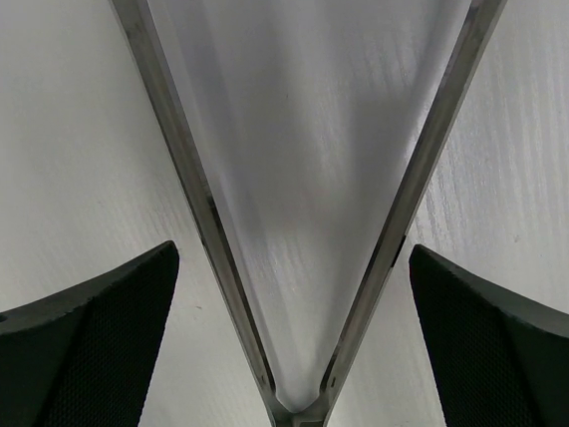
Depth check: which is nearer the camera, point <271, 395> or point <291, 178>? Return JSON.
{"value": "point <291, 178>"}
Range to point <91, 102>, in cm? Return JSON.
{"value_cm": 14.9}
Depth reading at point <207, 308>, in cm? Return JSON.
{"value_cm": 18.2}
Can you tell me whether point <342, 255> or point <64, 397> is closer to the camera? Return JSON.
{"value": "point <64, 397>"}
Check whether the distance from the camera to point <396, 154> is below 23 centimetres. Return JSON.
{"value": true}
